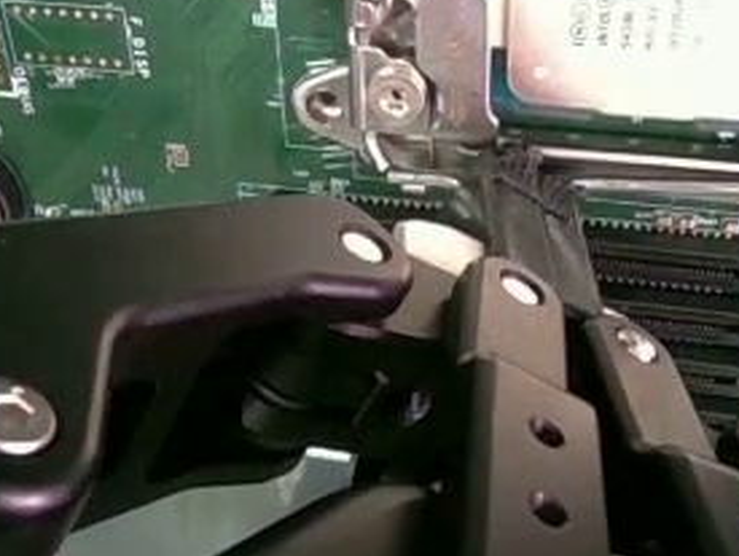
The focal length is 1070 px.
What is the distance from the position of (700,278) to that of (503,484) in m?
0.088

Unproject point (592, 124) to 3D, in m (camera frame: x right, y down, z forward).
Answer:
(0.031, -0.021, 0.146)

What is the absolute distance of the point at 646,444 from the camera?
103 mm

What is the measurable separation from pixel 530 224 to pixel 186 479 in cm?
5.7

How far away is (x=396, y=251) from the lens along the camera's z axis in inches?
4.55

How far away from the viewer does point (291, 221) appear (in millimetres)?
111

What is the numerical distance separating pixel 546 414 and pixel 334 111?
0.079m

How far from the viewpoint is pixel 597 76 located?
0.139m

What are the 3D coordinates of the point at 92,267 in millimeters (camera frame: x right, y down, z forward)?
(-23, -1, 91)

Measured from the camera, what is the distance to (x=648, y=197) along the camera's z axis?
0.508 ft

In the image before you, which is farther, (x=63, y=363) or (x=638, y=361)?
(x=638, y=361)

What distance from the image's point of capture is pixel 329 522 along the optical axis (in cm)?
8.3

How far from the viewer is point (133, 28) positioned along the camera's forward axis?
0.161m

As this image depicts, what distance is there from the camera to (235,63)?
0.160 meters

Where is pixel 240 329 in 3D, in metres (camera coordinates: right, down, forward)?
(-0.012, 0.005, 0.100)

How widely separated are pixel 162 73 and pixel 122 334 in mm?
86

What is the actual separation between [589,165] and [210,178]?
0.061 m

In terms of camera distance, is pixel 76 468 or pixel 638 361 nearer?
pixel 76 468

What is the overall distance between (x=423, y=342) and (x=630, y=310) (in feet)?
0.206

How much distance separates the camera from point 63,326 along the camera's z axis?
0.083m
